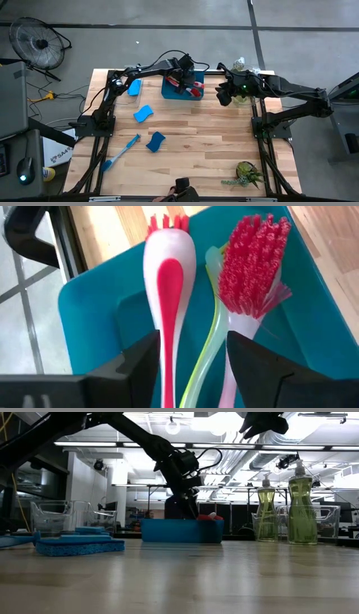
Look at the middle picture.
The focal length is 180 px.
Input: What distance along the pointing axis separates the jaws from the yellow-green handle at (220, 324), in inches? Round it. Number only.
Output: 2
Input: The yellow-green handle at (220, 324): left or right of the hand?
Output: right
